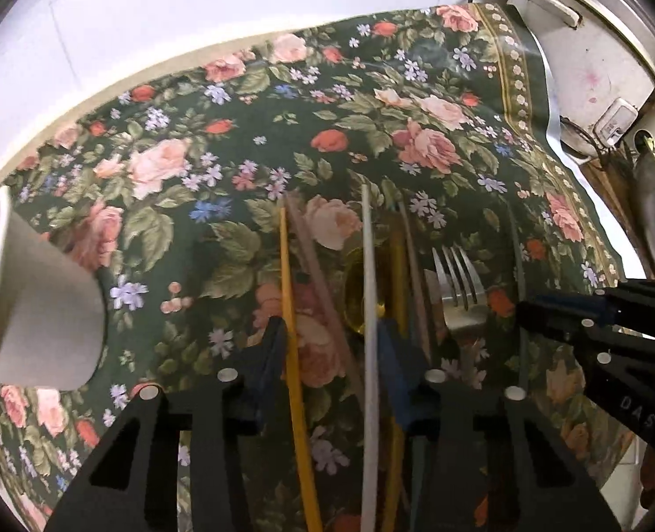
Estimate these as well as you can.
Between the surface at x=280, y=55 and the surface at x=297, y=404, which is further from where the shot was taken? Answer: surface at x=280, y=55
Estimate, in the real 3D scene, the distance from the surface at x=141, y=448 to the surface at x=280, y=55. Answer in centimetres. Answer: 31.5
What's the depth of the surface at x=445, y=238 in this frame? Answer in centimetres. Answer: 15.2
how far is the surface at x=236, y=39 from the surface at x=445, y=238 in real life
Answer in centimetres. Answer: 27.2
Work out how far the surface at x=116, y=244 is from the camera's viewpoint. Answer in centimetres. Answer: 13.9
